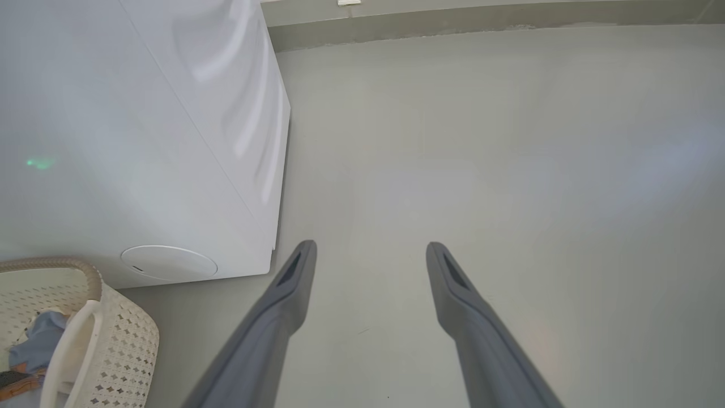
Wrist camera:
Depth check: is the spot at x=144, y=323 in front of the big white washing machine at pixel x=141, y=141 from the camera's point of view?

No

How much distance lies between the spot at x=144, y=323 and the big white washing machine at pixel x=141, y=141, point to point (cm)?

~25.9 cm

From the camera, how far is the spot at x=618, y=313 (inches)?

~12.7 in

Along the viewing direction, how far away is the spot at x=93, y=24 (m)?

~0.143 m

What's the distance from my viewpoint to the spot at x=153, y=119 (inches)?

~7.5 in

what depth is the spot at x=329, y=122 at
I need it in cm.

~60.7 cm

